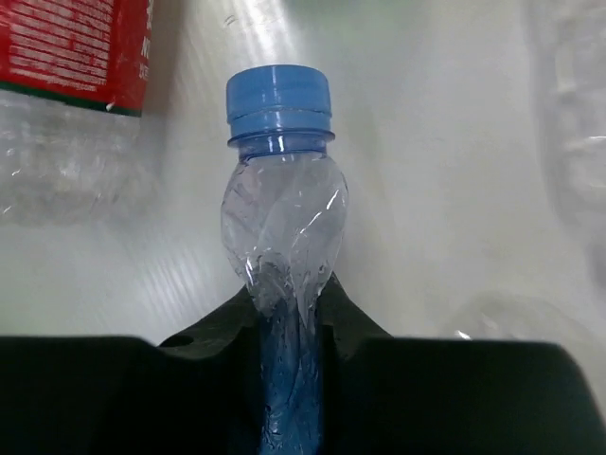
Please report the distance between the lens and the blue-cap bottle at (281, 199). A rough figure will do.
Around 12 centimeters
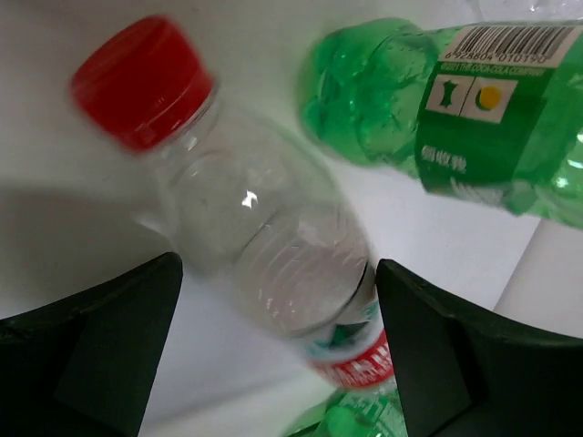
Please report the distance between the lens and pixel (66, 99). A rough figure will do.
Around 10 centimeters
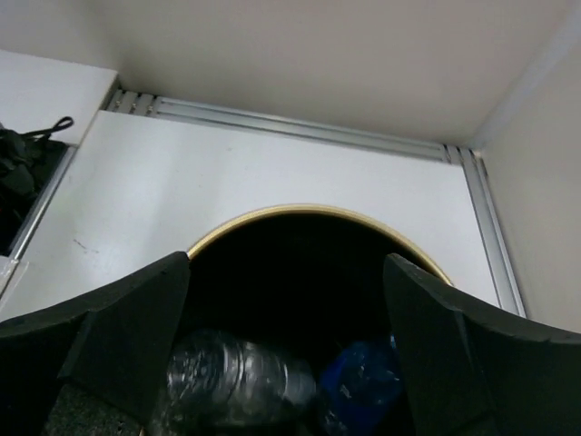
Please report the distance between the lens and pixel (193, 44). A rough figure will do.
Around 62 centimeters
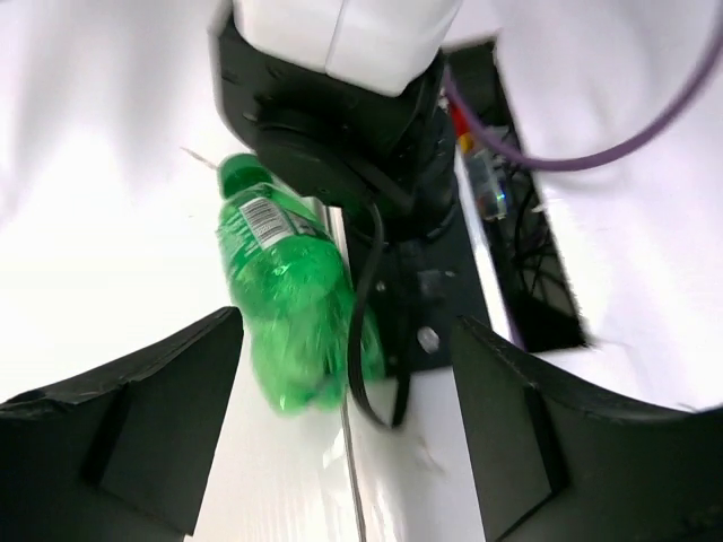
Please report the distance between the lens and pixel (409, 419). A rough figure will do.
Around 22 centimeters
